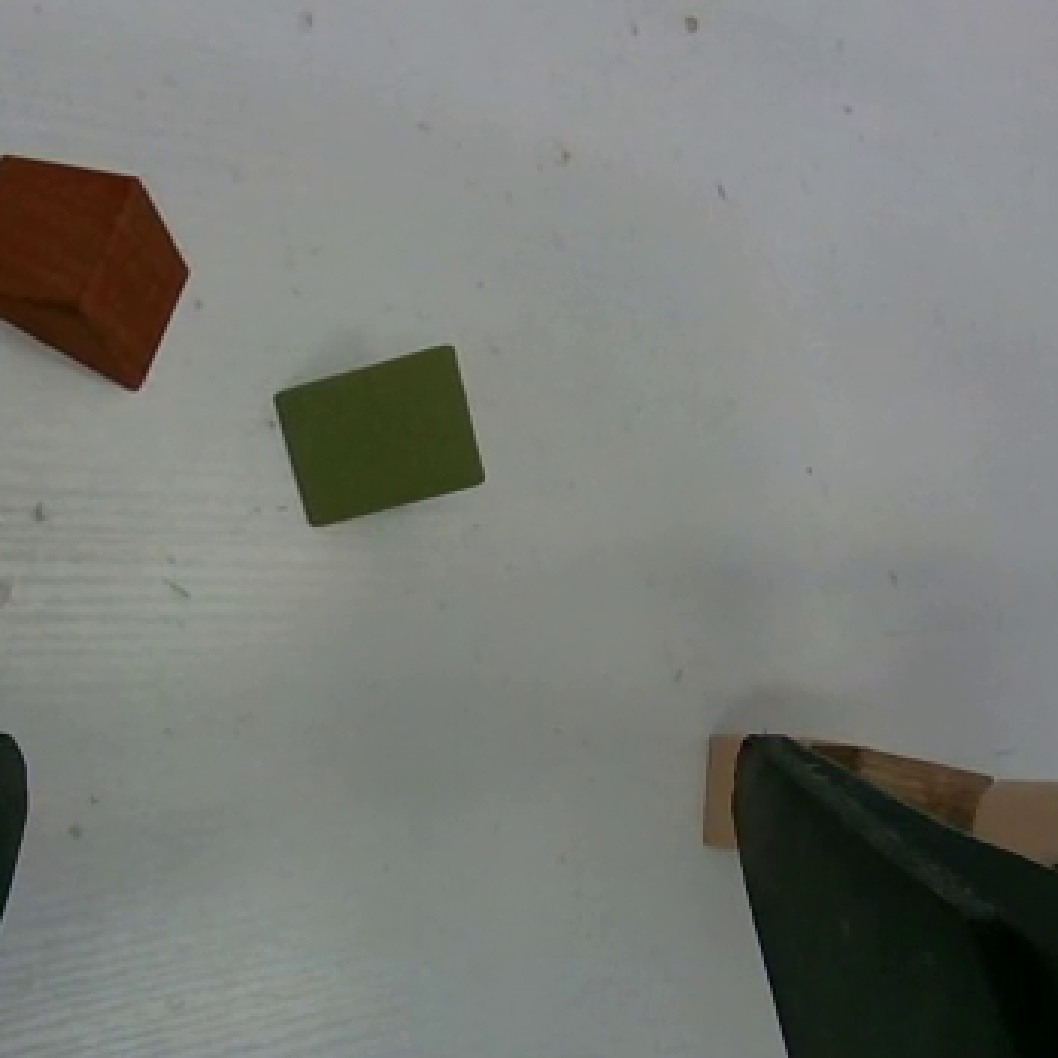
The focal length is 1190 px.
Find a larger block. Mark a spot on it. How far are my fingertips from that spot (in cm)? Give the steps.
Where the fingertips would meet: at (366, 817), depth ≈ 14.8 cm
Larger block: at (65, 256), depth ≈ 20.5 cm
Ahead = object depth − fingertip depth = 20.5 − 14.8 = 5.7 cm
Right of the fingertips ≈ -5.6 cm
Down from the fingertips ≈ -8.8 cm
Total distance = √(ahead² + right² + down²) = √(5.7² + (-5.6)² + (-8.8)²) = 11.9 cm
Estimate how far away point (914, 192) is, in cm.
38.6
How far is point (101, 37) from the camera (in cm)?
22.7
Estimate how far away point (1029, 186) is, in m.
0.430
